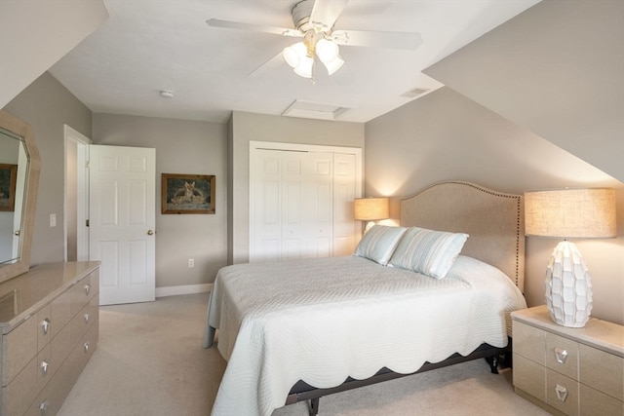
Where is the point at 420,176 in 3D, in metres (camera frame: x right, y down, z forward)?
(1.20, -0.34, 3.48)

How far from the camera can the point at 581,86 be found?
1663 millimetres

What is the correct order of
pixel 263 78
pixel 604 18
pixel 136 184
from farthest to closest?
pixel 136 184 > pixel 263 78 > pixel 604 18

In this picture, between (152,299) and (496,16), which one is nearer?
(496,16)

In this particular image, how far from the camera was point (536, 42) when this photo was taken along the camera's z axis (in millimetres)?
1847

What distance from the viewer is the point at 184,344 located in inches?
112

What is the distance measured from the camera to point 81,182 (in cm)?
386

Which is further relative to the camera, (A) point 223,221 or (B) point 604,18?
(A) point 223,221

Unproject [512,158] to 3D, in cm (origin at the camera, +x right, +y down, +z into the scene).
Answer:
(159, -39, 250)

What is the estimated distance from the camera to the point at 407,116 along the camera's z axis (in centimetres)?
370

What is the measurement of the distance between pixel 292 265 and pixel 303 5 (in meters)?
1.97

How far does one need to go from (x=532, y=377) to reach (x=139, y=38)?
342cm

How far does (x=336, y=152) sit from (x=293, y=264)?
2.11m

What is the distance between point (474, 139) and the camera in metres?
2.81

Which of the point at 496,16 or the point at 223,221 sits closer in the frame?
the point at 496,16

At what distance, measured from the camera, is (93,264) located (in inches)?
103

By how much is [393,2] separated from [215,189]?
3420mm

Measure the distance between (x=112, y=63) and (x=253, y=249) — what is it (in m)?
2.42

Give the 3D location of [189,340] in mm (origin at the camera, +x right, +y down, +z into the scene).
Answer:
(-1133, 1228, 2924)

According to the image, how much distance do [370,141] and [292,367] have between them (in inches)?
135

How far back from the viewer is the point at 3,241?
2012mm

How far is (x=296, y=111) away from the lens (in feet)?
13.2

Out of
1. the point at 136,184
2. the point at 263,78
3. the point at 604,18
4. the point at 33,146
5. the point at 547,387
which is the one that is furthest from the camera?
the point at 136,184
